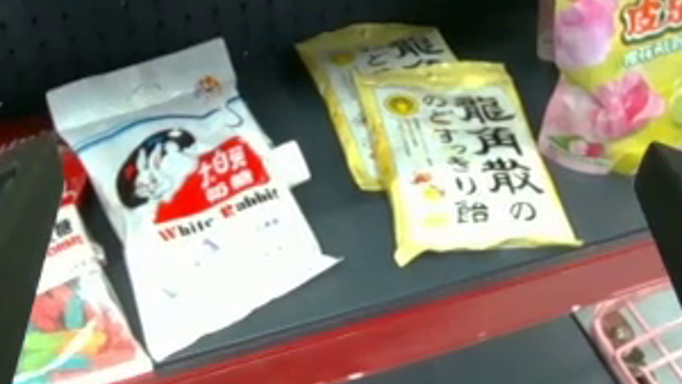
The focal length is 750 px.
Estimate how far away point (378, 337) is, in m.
0.502
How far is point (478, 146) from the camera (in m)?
0.564
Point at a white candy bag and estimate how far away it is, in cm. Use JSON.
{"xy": [155, 126], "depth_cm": 54.2}
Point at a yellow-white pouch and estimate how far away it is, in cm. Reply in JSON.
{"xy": [469, 185], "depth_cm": 53.7}
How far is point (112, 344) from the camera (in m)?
0.466
